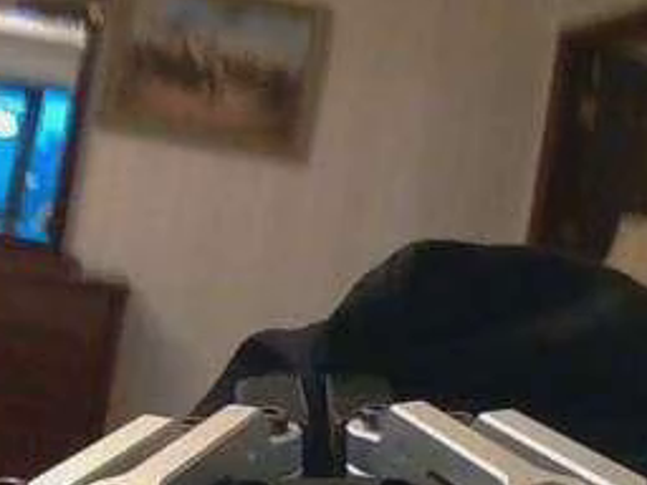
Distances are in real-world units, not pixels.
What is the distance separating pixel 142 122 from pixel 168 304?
67.0cm

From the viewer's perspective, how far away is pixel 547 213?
3.827 meters

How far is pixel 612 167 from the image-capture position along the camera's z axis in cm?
360.1

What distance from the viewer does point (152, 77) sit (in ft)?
11.697

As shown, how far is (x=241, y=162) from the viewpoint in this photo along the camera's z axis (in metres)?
3.679

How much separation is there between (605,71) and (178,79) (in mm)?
1593

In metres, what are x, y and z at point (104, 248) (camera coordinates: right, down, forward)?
(-0.792, 0.020, 3.563)

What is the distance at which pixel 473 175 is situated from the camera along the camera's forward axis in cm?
392.4

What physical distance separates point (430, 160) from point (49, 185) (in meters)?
1.444

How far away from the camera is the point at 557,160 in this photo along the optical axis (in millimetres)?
3838

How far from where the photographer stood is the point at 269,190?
3713 mm

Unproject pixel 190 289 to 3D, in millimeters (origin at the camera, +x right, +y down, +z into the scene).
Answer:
(-492, 167, 3655)

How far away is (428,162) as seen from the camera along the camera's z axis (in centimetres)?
387.1

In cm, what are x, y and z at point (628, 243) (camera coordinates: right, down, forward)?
(80.7, -0.2, 273.3)

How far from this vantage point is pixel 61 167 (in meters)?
3.482
